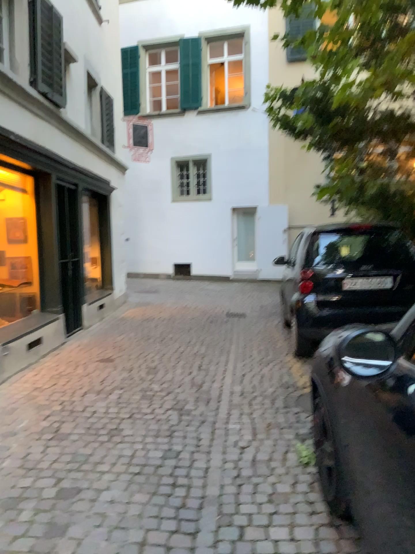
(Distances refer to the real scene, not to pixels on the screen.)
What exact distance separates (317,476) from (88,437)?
59.7 inches

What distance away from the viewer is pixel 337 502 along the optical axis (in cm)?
229

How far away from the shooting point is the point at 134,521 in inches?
87.0

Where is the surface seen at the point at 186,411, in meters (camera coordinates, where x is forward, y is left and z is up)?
(3.57, 0.16, -1.09)

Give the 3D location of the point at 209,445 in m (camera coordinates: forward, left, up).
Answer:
(2.98, -0.02, -1.13)

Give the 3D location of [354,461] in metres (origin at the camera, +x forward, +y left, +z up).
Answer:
(1.86, -0.60, -0.77)

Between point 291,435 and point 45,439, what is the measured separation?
1.65 metres

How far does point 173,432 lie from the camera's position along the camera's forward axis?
317 centimetres

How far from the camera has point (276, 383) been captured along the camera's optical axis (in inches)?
166

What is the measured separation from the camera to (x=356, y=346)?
4.68 ft

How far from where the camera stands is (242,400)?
12.5 feet

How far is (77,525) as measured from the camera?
85.5 inches

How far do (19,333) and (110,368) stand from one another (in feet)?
3.26

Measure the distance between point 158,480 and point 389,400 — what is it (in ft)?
5.37

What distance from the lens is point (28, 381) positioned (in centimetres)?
422

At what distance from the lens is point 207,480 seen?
2568 mm
